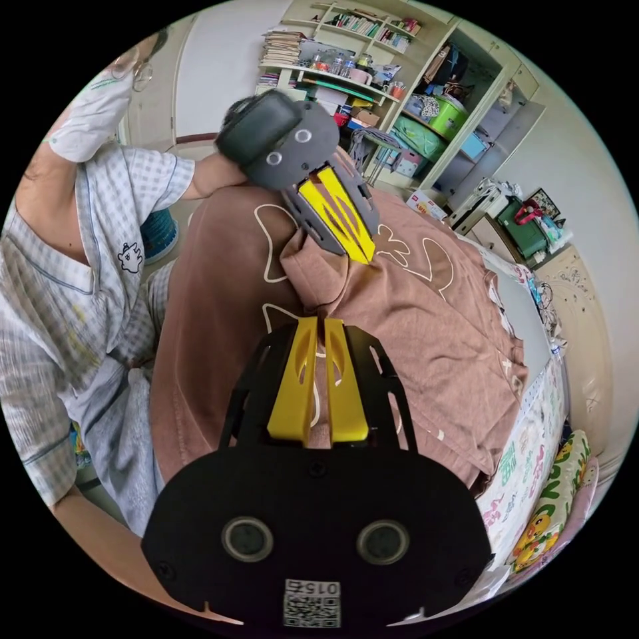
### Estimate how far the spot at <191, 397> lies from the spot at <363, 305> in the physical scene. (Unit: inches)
7.3

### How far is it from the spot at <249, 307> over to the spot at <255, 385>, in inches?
4.3

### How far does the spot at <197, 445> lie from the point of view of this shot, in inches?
4.4

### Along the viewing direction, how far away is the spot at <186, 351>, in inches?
5.4

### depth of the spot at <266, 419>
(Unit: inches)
2.4

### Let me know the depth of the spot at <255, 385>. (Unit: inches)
2.9

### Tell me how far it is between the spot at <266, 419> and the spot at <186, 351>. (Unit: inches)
4.8

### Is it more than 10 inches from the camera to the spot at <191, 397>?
Nope.

